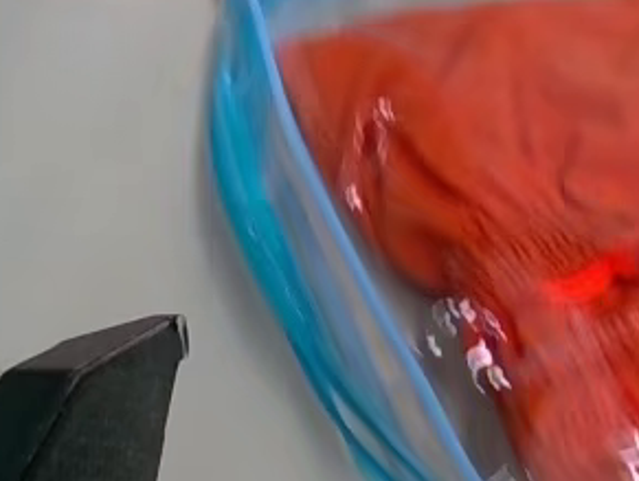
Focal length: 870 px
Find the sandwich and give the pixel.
I don't see any sandwich in this image.
farther from camera: pixel (53, 374) or the pouch at (249, 183)? Reply in plain English.
I'd go with the pouch at (249, 183).
Give the 3D distance separating pixel (266, 405) and pixel (574, 132). Reply in plain English.
Approximately 0.117 m.
Verify: pixel (238, 321) has smaller depth from the camera than pixel (600, 383). True or false?
False.
